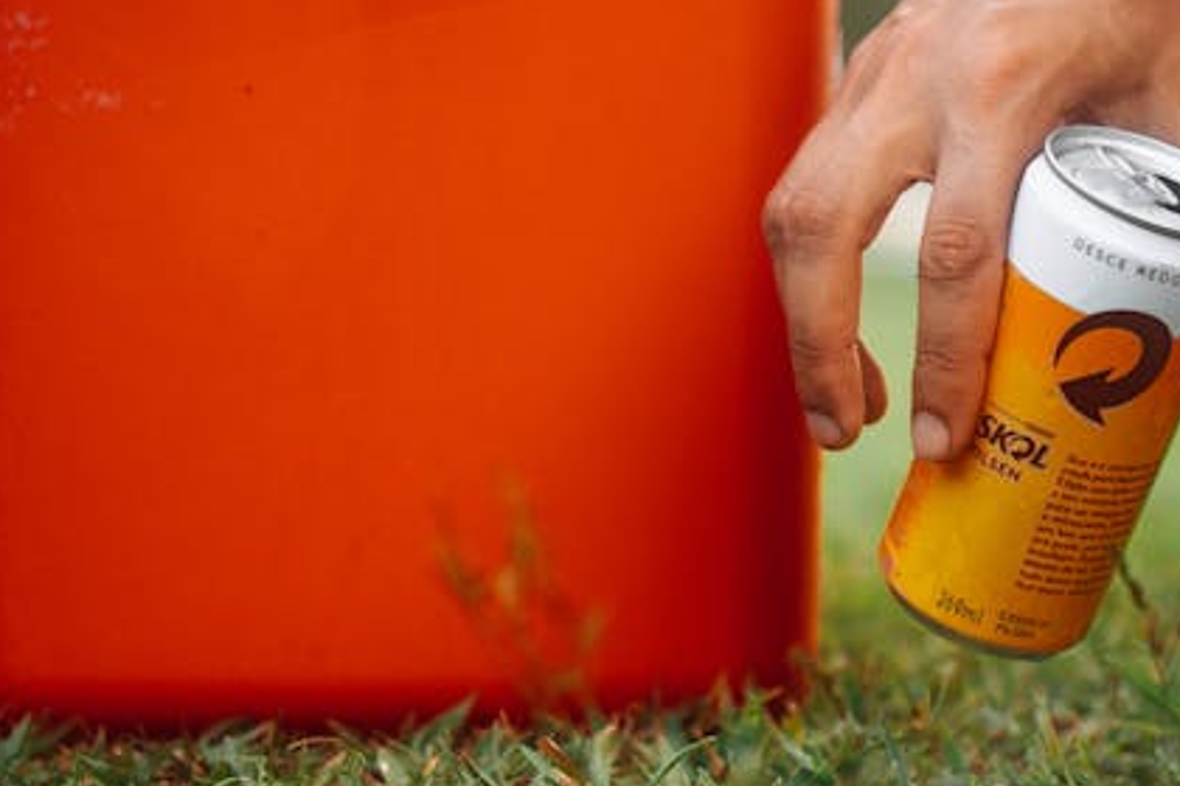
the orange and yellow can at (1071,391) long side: 12.5 centimeters
